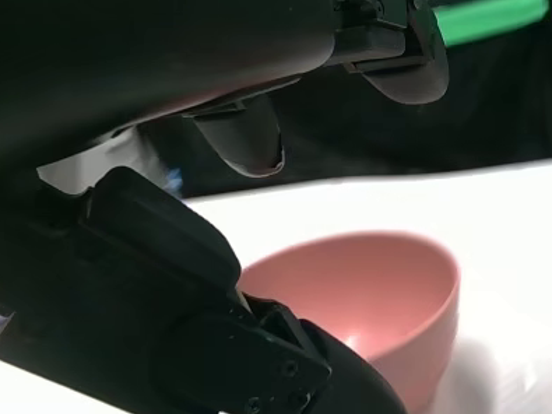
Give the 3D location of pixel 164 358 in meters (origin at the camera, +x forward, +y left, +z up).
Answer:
(0.093, 0.018, -0.025)

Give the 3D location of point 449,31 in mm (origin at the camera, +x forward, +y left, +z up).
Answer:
(775, -250, 255)

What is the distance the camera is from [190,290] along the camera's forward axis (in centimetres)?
9.4

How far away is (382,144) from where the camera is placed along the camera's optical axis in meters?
0.837

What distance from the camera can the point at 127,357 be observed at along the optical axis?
0.090m

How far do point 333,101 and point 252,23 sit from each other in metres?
0.774

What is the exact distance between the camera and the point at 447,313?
0.188m

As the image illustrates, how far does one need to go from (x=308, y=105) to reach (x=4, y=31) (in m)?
0.801

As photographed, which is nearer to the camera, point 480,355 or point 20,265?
point 20,265

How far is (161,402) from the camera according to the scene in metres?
0.094

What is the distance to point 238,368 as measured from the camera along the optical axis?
9.7 centimetres

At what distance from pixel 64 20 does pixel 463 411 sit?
0.714 feet

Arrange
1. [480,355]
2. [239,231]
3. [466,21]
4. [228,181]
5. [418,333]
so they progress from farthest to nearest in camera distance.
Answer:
[228,181] > [466,21] > [239,231] > [480,355] > [418,333]

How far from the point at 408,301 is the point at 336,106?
0.616 metres

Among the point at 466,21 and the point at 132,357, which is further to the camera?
the point at 466,21

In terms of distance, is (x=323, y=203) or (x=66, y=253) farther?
(x=323, y=203)

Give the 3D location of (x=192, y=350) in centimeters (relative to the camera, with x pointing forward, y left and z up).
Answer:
(9.4, 1.4, -2.4)

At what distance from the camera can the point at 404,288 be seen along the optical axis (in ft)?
0.827

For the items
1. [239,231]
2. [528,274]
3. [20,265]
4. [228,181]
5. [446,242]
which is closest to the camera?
[20,265]

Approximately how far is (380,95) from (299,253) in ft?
1.982

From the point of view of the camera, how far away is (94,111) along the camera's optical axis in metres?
0.067

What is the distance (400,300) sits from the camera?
0.834ft

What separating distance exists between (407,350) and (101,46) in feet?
0.466
